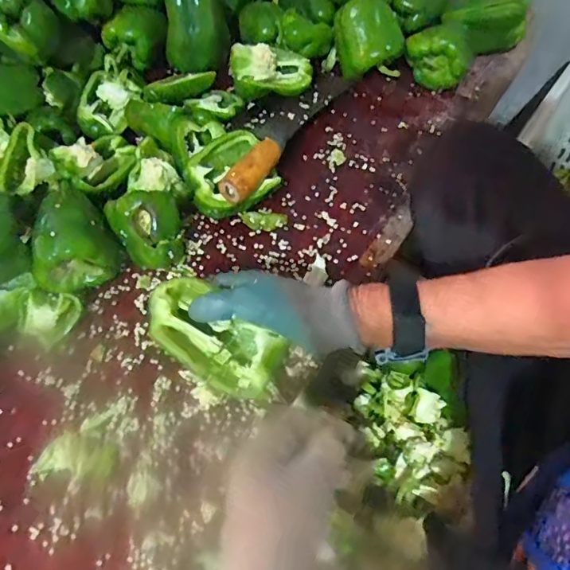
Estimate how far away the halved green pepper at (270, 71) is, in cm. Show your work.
Endpoints: (228, 71), (313, 71)
True size ~ 10.4 cm
Size in pixels = 313 - 228 = 85 px
Focal length ~ 480 px
Distance from the camera = focal length * true size / size in pixels = 480 * 10.4 / 85 = 58.7 cm
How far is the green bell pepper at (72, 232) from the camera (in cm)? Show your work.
Endpoints: (68, 184), (68, 293)
True size ~ 10.8 cm
Size in pixels = 293 - 184 = 109 px
Distance from the camera = focal length * true size / size in pixels = 480 * 10.8 / 109 = 47.6 cm
